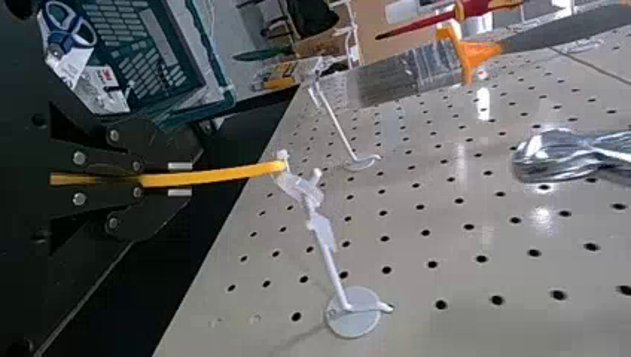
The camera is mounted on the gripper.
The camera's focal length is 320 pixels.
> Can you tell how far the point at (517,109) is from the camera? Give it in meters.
0.33 m
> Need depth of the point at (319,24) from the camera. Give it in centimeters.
305 cm
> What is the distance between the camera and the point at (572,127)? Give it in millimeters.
280 mm
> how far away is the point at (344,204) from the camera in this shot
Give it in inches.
11 in
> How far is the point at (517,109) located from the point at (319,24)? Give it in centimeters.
305 cm
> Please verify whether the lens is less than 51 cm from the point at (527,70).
yes
